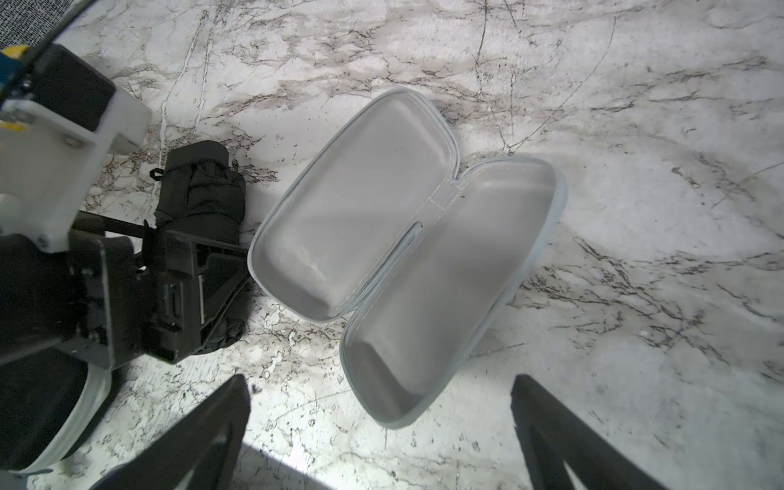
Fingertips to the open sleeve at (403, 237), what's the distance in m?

0.13

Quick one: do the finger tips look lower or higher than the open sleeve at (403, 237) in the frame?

lower

